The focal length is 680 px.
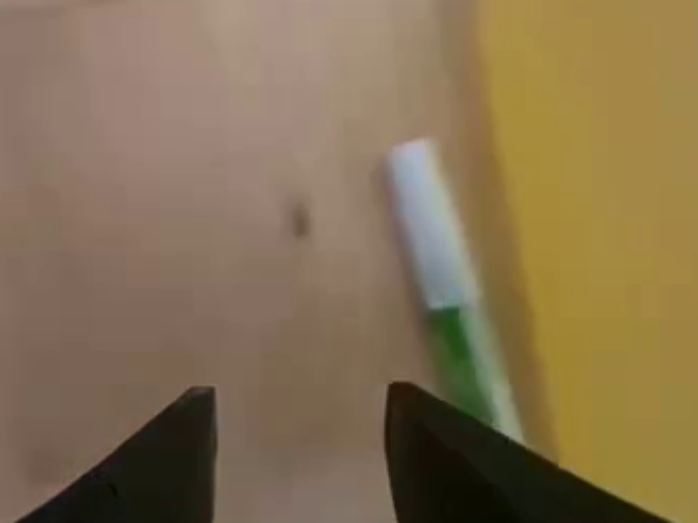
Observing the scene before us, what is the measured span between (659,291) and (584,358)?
2.0 cm

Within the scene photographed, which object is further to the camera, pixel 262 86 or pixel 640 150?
pixel 640 150

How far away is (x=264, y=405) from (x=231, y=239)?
0.103 feet

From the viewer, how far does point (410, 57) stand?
13.2 cm

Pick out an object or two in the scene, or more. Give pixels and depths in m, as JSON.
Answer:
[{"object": "white-and-green marker", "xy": [445, 293], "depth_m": 0.133}]

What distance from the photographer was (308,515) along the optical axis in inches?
4.94

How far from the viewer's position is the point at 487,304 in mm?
136

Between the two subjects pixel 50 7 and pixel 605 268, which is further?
pixel 605 268

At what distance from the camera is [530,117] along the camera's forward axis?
13.8 cm

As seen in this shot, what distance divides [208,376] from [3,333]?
0.124 feet

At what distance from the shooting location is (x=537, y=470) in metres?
0.078

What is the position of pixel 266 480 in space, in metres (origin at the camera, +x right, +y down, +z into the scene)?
(-0.016, 0.041, 0.123)

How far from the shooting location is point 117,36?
11.6cm

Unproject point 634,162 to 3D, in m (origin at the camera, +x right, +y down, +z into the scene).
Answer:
(0.055, -0.019, 0.144)

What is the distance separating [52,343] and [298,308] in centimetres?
4.5

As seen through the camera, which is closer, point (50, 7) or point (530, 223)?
point (50, 7)

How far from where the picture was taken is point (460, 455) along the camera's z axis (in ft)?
0.263

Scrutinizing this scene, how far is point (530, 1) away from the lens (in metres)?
0.139
